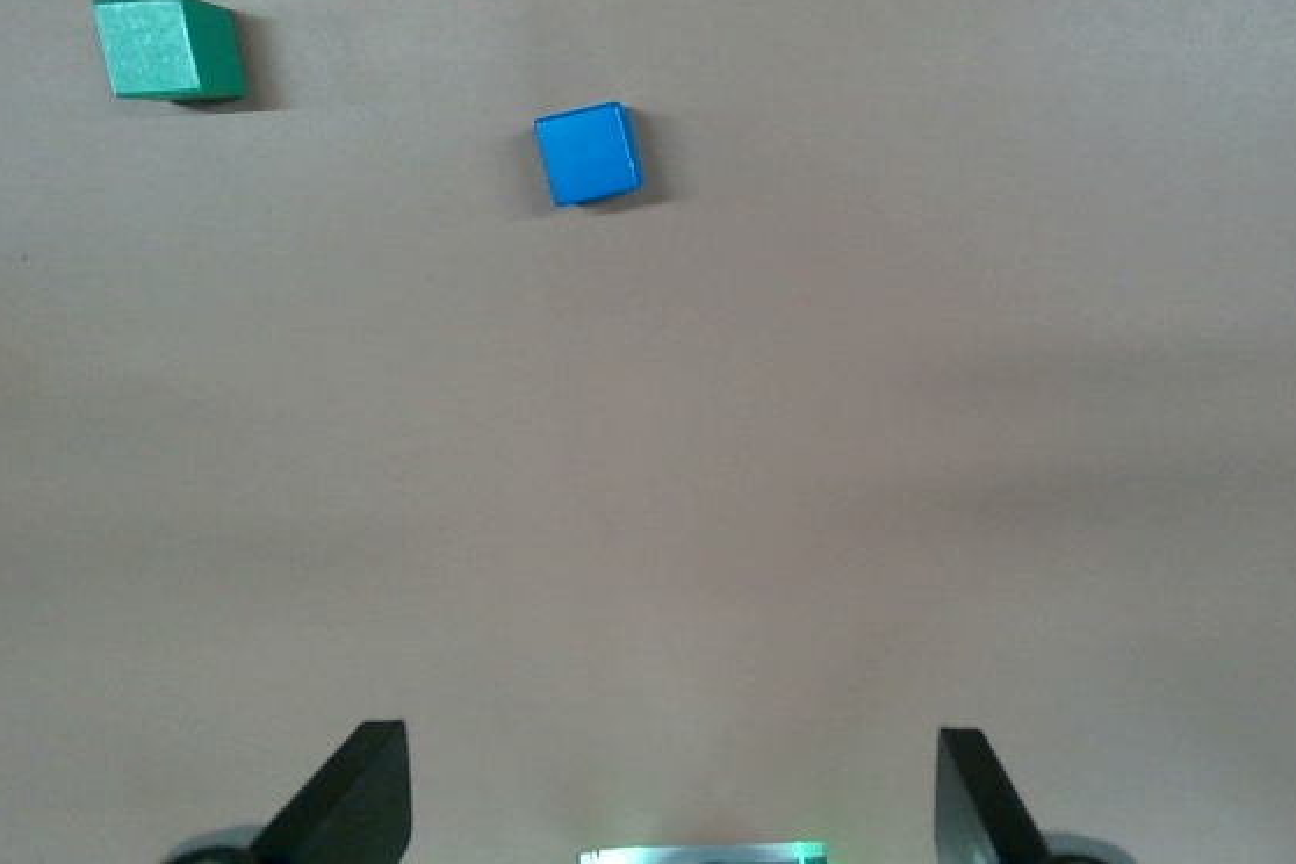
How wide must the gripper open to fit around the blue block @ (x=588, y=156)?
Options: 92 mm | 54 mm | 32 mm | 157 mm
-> 54 mm
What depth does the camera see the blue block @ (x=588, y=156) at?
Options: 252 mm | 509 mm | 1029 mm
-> 509 mm
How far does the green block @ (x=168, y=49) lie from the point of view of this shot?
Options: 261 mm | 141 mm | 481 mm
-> 481 mm
